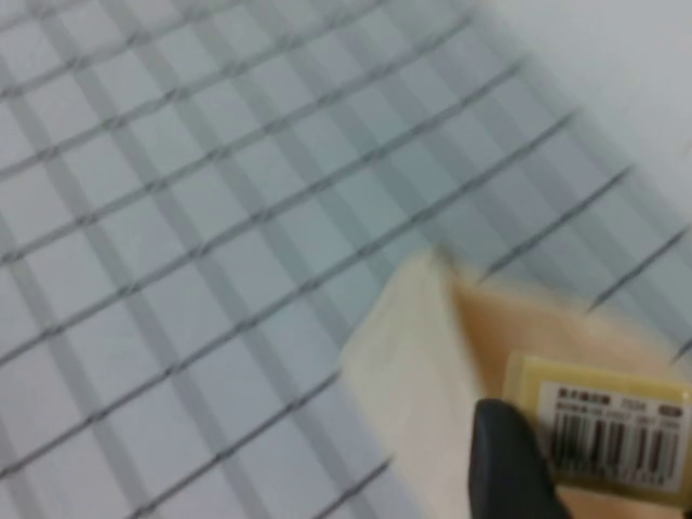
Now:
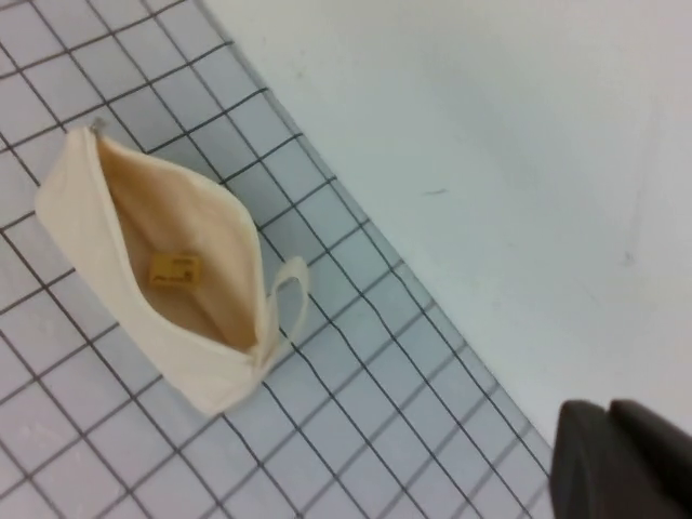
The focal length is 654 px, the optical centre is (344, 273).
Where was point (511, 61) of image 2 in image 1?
out of view
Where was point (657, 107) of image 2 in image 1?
out of view
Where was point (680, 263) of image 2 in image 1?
out of view
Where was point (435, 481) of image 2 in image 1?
out of view
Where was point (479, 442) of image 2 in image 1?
out of view
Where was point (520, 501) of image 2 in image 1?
out of view
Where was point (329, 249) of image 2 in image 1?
out of view
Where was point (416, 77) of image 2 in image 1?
out of view
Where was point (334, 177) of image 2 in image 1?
out of view
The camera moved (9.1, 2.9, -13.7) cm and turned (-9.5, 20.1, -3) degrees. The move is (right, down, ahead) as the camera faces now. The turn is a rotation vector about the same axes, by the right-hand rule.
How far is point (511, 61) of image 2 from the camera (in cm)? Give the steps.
Same point in image 1: out of view, so can't triangulate
Depth by eye ≈ 38.8 cm
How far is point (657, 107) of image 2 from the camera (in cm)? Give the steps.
Same point in image 1: out of view, so can't triangulate
Depth by eye ≈ 34.3 cm
